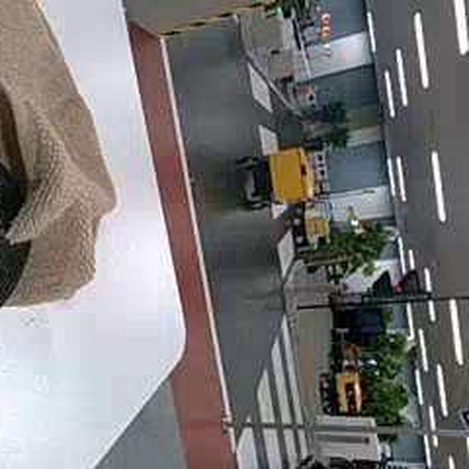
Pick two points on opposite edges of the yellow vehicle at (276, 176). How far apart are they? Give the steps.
True size ≈ 53.7 cm
Edges: (273, 154), (280, 202)
Apparent size = √((280 − 273)² + (202 − 154)²) = 49 px
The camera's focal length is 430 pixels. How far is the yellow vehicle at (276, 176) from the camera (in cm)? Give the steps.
Depth = focal length × true size ÷ apparent size = 430 × 53.7 ÷ 49 = 471.2 cm
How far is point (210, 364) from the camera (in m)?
3.050
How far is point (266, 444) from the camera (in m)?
4.162
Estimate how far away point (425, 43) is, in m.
7.302
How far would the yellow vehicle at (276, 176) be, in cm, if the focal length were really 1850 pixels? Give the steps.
Depth = focal length × true size ÷ apparent size = 1850 × 53.7 ÷ 49 = 2027.4 cm
